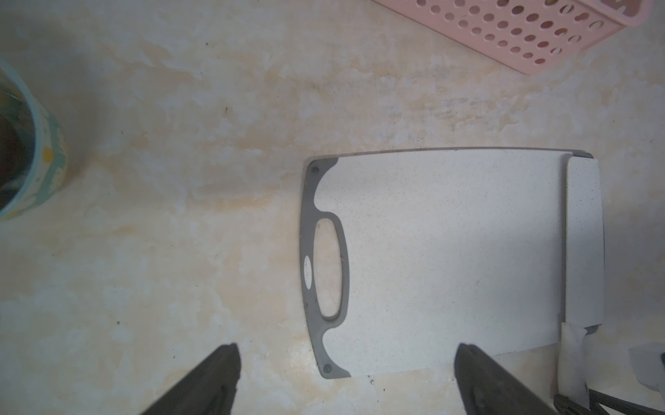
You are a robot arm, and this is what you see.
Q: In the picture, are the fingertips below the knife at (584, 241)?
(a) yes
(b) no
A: a
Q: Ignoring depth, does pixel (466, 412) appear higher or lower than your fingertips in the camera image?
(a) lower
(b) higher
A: a
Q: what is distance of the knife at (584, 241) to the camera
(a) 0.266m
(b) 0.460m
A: a
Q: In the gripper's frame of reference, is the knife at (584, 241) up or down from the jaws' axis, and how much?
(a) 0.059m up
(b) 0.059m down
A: b
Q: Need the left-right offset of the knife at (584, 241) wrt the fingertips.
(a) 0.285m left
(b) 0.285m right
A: b
